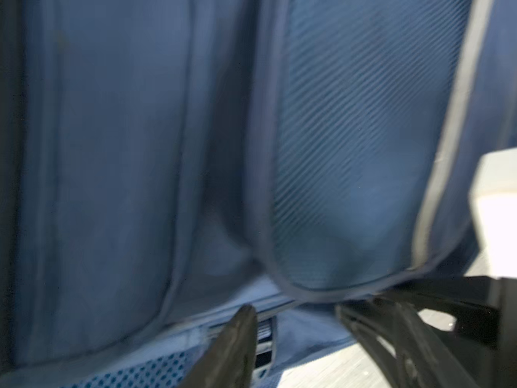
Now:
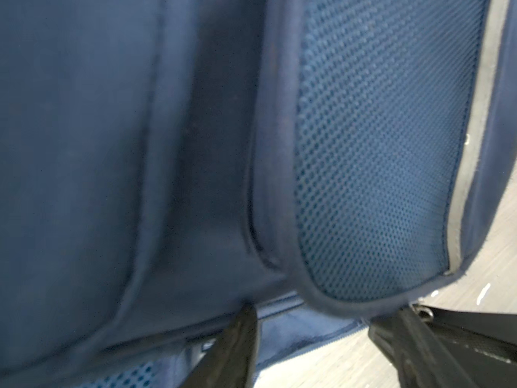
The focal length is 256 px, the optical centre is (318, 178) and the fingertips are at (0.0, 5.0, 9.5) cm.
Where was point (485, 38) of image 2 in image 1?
[461, 64]
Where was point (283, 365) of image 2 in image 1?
[301, 369]
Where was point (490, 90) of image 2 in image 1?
[463, 113]
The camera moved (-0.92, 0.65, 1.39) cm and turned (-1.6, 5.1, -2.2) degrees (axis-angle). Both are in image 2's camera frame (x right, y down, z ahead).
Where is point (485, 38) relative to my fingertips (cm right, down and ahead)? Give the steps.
Same point in image 1: (461, 64)
Lens distortion: small
With the camera's turn undone = (461, 64) rotated by (1.6, -5.1, 2.2) degrees = (438, 66)
Shift in x = 438 − 485 = -47 px
Pixels from centre = 438 − 318 = 120 px
Depth = (focal length × move right − pixels from centre × move ahead) ÷ shift = (256 × (-0.92) − 120 × 1.39) ÷ (-47) = (-235.52 − 166.8) ÷ (-47) = -402.32 ÷ (-47) = 8.6 cm
Right of the camera ≈ 5.6 cm
Down from the camera ≈ -4.4 cm
Offset = (right, down, depth) − fingertips = (5.6, -4.4, 8.6) − (0.0, 5.0, 9.5) = (5.6, -9.4, -0.9) cm
Between the fingers? no
